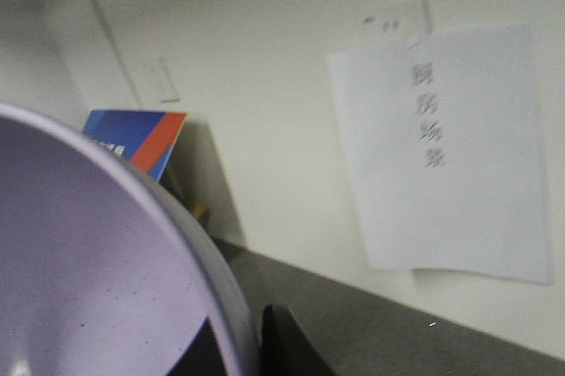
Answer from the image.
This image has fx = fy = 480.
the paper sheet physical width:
9.7 inches
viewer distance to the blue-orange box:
40.4 inches
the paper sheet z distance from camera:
22.0 inches
